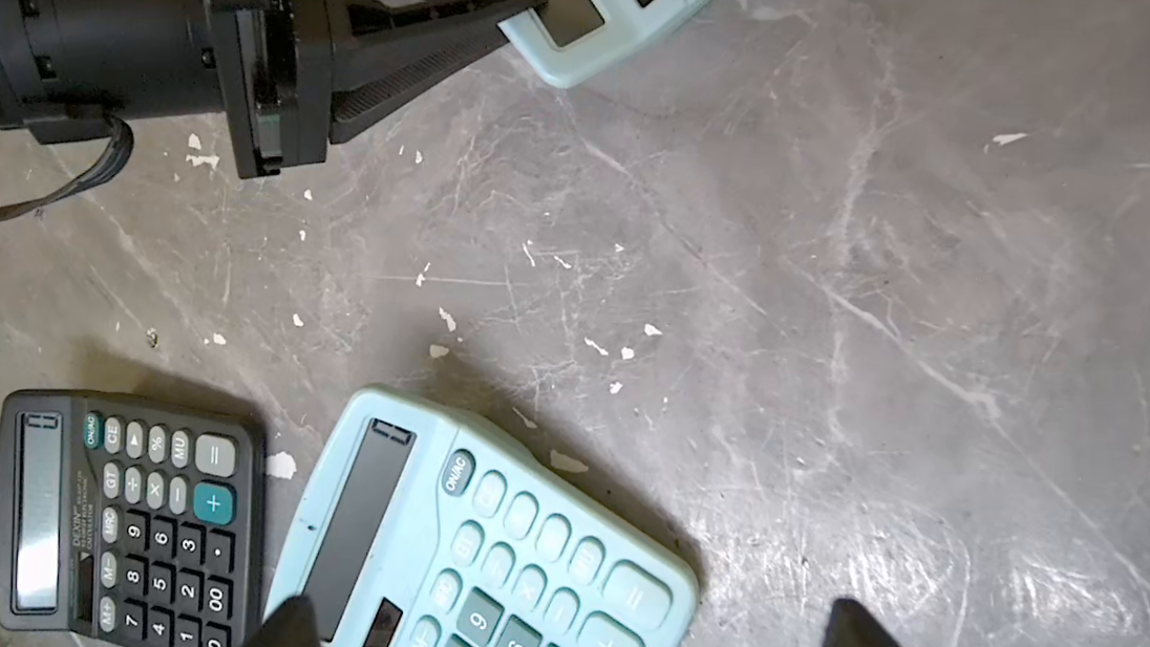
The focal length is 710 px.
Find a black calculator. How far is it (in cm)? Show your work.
Location: (128, 505)
Edges: (115, 641), (143, 399)
Span in pixels = sqrt((143 - 115)**2 + (641 - 399)**2) = 244 px
Actual span ~ 12.1 cm
Distance = focal length * actual span / span in pixels = 710 * 12.1 / 244 = 35.2 cm
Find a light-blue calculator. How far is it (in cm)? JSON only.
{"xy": [506, 610], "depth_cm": 27.4}
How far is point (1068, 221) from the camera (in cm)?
21.6
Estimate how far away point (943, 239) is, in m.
0.230
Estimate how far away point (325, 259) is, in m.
0.336
